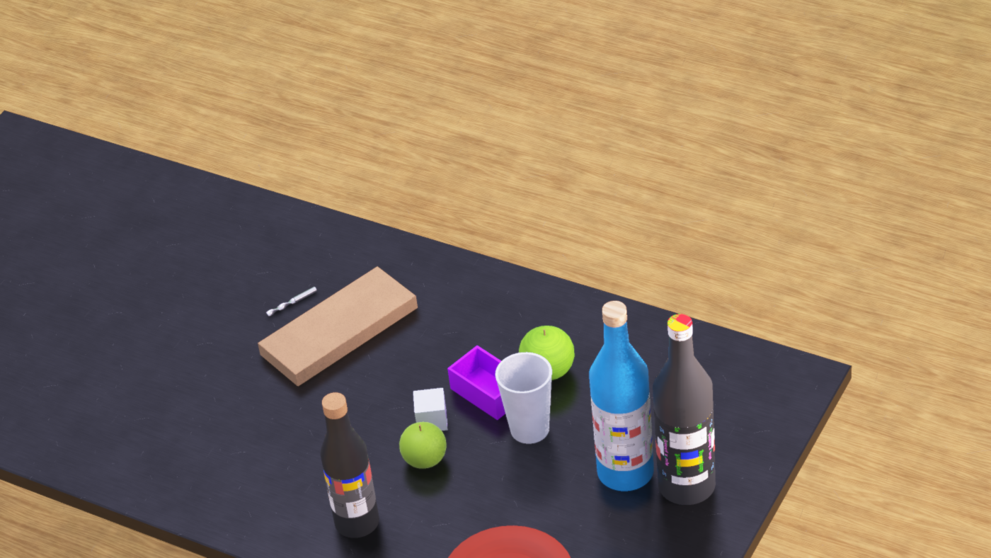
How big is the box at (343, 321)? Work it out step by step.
True span ≈ 22.5 cm
Edges: (274, 366), (401, 285)
Span in pixels = √((401 − 274)² + (366 − 285)²) = 151 px
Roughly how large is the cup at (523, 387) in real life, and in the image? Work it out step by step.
True span ≈ 12.3 cm
Edges: (523, 352), (523, 442)
Span in pixels = 442 − 352 = 90 px
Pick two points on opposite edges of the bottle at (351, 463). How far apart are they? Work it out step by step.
True span ≈ 5.8 cm
Edges: (323, 469), (368, 460)
Span in pixels = √((368 − 323)² + (469 − 460)²) = 46 px
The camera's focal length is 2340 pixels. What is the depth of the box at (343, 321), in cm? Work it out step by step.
Distance = focal length × true span ÷ span in pixels = 2340 × 22.5 ÷ 151 = 348.7 cm
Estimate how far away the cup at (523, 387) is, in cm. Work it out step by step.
Distance = focal length × true span ÷ span in pixels = 2340 × 12.3 ÷ 90 = 319.8 cm
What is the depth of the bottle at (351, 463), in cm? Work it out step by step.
Distance = focal length × true span ÷ span in pixels = 2340 × 5.8 ÷ 46 = 295.0 cm
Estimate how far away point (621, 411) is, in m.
3.00
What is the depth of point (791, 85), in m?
4.86
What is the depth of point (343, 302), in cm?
337.7
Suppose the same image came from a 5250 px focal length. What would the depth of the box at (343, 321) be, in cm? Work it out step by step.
Distance = focal length × true span ÷ span in pixels = 5250 × 22.5 ÷ 151 = 782.3 cm
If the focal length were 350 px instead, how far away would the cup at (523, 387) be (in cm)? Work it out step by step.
Distance = focal length × true span ÷ span in pixels = 350 × 12.3 ÷ 90 = 47.8 cm
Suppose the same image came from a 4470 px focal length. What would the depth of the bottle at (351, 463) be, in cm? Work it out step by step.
Distance = focal length × true span ÷ span in pixels = 4470 × 5.8 ÷ 46 = 563.6 cm
